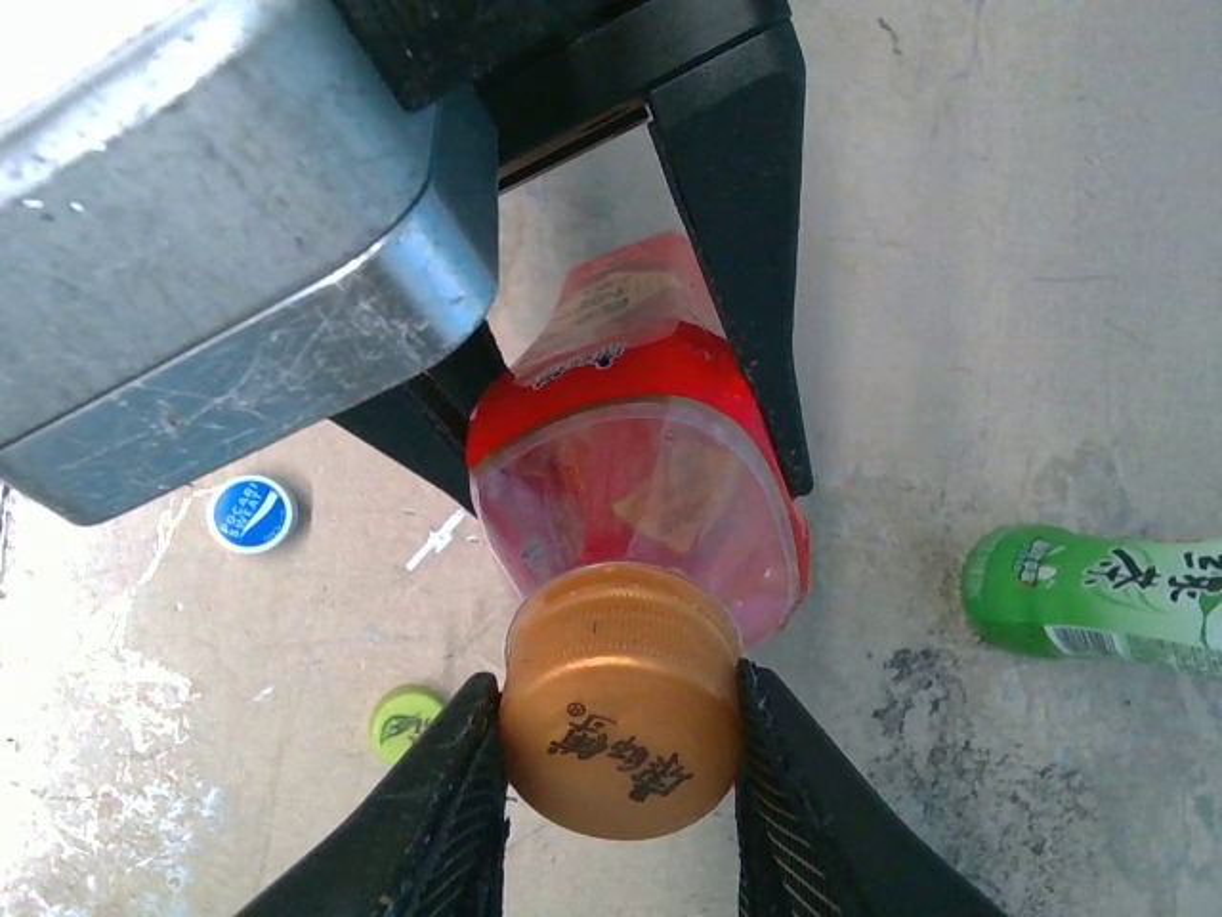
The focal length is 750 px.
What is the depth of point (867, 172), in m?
0.386
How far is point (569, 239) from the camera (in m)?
0.334
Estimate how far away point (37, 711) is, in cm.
26.1
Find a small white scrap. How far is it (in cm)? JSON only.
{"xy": [440, 539], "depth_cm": 30.8}
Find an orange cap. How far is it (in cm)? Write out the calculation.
Position in the image: (621, 726)
Opposite edges: (621, 564), (621, 837)
Size in the image = 837 - 564 = 273 px
Actual size: about 3.2 cm
Depth = focal length * actual size / size in the image = 750 * 3.2 / 273 = 8.8 cm
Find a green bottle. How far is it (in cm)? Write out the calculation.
Position in the image: (1051, 591)
Opposite edges: (1089, 655), (1099, 539)
Size in the image = sqrt((1099 - 1089)^2 + (655 - 539)^2) = 116 px
Actual size: about 5.1 cm
Depth = focal length * actual size / size in the image = 750 * 5.1 / 116 = 33.0 cm
